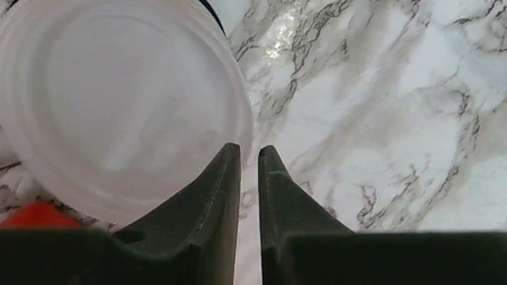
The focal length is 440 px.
TCP to the round white plastic lid near <115, 81> along tool axis - 3.6 centimetres
the round white plastic lid near <115, 81> horizontal offset from tool tip - left by 5.4 centimetres
